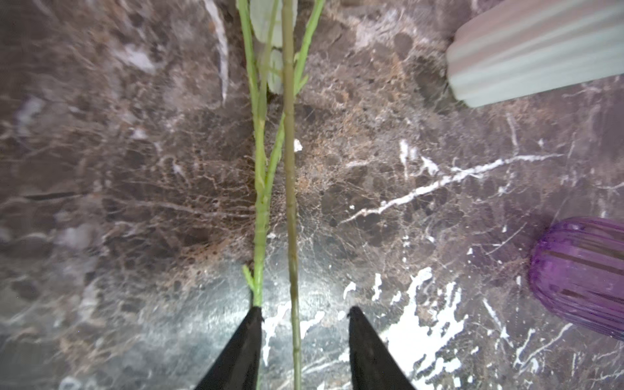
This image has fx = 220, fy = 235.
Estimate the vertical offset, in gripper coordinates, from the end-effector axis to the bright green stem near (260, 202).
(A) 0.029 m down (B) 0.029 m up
B
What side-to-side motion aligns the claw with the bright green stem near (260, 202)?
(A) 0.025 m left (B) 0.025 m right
A
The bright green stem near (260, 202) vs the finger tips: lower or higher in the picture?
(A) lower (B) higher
B
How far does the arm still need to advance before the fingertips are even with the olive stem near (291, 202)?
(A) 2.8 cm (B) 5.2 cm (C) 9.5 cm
B
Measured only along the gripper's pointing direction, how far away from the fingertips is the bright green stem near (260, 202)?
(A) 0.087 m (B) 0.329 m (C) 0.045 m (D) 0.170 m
C
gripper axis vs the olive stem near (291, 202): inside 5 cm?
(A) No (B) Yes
B
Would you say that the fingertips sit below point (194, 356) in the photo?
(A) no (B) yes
A
